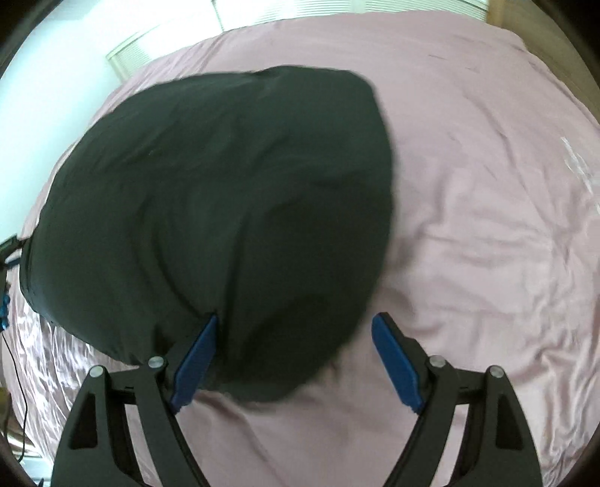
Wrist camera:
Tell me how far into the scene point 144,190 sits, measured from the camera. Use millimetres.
134 mm
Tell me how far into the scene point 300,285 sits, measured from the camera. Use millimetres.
119 mm
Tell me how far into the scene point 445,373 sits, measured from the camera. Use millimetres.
63 mm
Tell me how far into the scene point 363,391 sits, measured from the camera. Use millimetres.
141 mm
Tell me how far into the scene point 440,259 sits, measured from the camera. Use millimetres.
175 mm
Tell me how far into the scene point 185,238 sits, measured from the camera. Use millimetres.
127 mm
